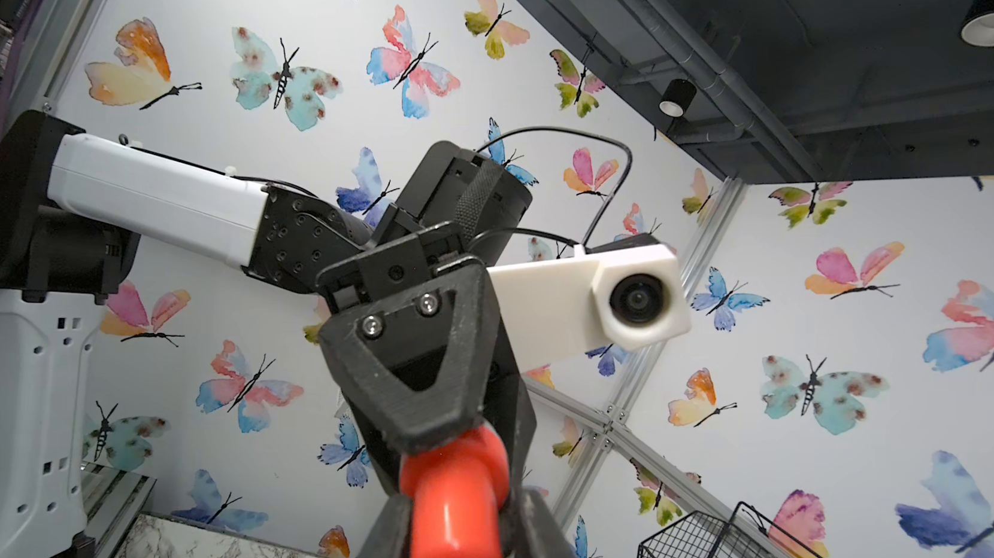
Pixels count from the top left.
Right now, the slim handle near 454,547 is 2.6 centimeters from the gripper tips.
